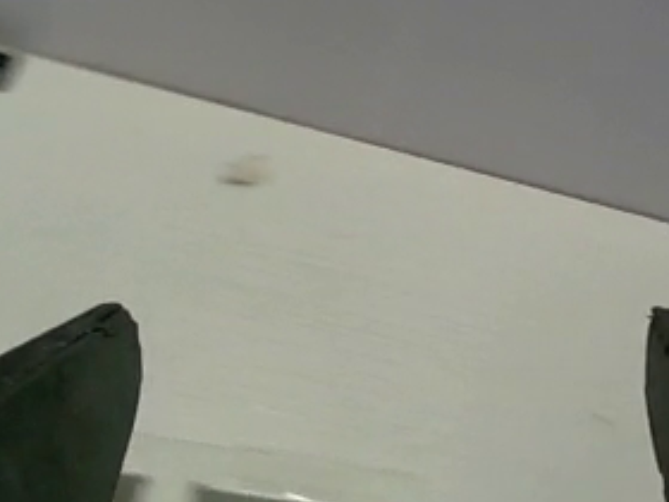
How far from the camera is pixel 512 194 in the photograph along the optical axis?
63.3 cm

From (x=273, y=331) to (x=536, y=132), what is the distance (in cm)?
21.9

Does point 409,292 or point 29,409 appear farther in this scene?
point 409,292

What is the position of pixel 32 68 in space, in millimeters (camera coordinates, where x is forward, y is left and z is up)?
(605, 189, 115)

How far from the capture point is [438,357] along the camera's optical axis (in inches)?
21.58

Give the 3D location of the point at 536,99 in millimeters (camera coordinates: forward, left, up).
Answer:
(584, -128, 96)

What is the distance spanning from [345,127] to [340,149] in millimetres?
16

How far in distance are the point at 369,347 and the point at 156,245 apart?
0.445ft

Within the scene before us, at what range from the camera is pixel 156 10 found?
1.880 ft

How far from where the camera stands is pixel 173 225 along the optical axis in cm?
56.1

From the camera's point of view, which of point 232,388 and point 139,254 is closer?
point 232,388

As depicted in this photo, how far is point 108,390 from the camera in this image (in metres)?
0.14

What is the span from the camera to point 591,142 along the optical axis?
0.61 metres

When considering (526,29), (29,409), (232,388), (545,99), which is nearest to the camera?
(29,409)

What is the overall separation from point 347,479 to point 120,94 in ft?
1.13

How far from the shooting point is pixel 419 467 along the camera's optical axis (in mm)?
506

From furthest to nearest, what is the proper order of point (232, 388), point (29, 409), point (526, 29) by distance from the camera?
point (526, 29) → point (232, 388) → point (29, 409)

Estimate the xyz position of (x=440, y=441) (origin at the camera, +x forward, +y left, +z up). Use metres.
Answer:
(0.517, -0.059, -0.104)

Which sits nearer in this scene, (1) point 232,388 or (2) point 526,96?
(1) point 232,388

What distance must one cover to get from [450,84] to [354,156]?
8.2cm

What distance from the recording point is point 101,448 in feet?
0.45

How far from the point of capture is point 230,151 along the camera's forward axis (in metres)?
0.60

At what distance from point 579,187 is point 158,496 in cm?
40.4
